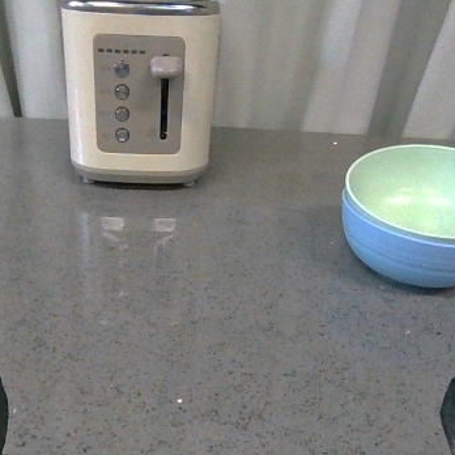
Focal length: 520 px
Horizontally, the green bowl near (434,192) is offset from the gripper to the right.
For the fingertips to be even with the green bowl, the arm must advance 362mm.
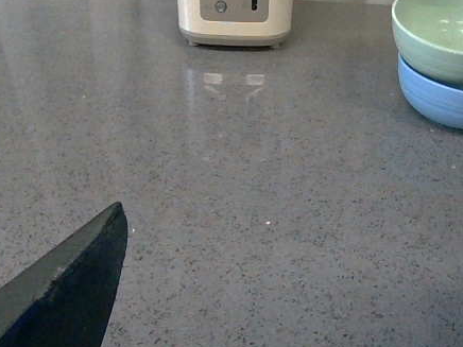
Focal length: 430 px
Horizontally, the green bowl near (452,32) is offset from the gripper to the right.
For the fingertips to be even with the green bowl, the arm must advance 369mm.
